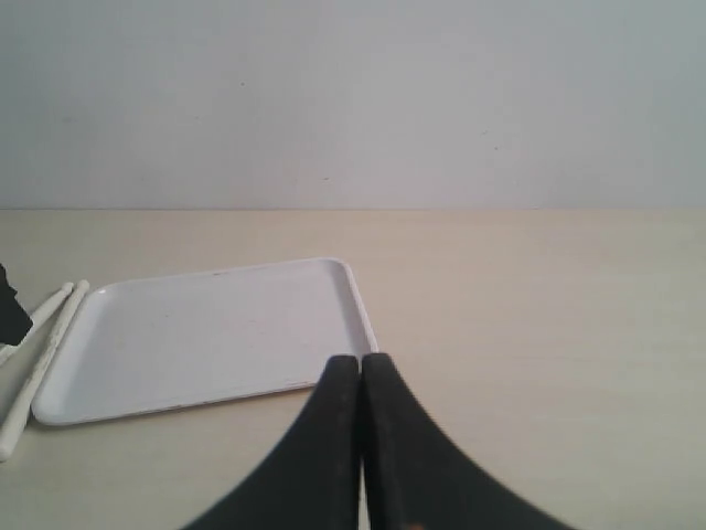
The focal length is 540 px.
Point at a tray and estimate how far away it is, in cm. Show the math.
Pixel: (211, 332)
Edges: (54, 360), (364, 312)
Apparent size = √((364 - 54)² + (360 - 312)²) = 314 px
Real size ≈ 26.6 cm
Depth = focal length × real size / apparent size = 540 × 26.6 / 314 = 45.7 cm
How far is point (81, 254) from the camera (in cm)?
63.5
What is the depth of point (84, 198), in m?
0.757
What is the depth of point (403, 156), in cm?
67.0
